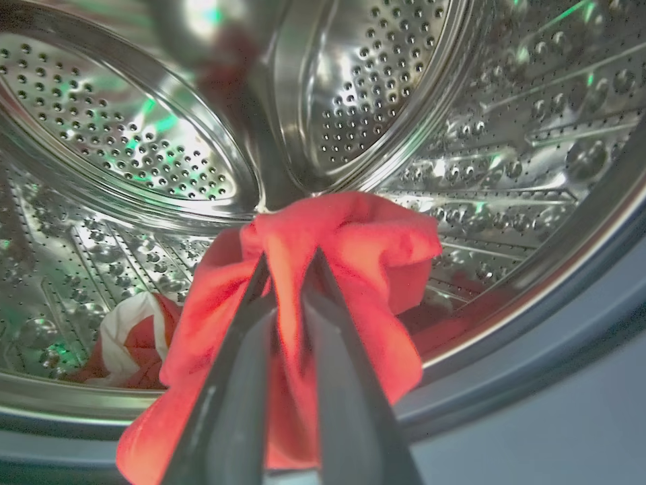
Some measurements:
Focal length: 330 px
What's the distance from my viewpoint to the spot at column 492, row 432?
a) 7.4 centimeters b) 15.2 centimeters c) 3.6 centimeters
b) 15.2 centimeters

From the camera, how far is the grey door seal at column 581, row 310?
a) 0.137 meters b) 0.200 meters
a) 0.137 meters

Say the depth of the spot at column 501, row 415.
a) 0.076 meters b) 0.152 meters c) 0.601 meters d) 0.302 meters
b) 0.152 meters

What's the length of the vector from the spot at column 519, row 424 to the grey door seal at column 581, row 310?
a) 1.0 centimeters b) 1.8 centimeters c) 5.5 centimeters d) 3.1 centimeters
c) 5.5 centimeters

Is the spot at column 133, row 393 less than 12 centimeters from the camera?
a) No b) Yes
a) No

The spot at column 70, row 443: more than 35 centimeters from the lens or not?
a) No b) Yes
a) No

